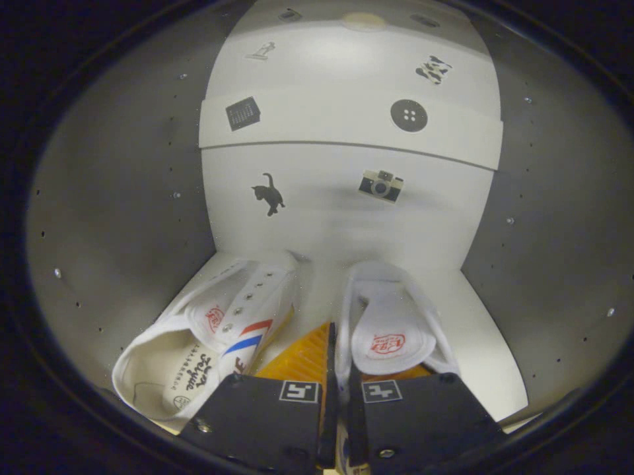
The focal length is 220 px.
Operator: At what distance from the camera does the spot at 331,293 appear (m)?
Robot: 0.22 m
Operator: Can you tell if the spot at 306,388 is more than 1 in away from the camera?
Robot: Yes
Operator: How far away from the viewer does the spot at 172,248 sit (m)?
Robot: 0.19 m
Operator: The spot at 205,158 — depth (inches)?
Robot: 9 in
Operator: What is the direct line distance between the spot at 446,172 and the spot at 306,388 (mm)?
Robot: 238 mm
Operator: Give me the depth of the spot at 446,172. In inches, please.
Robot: 7 in
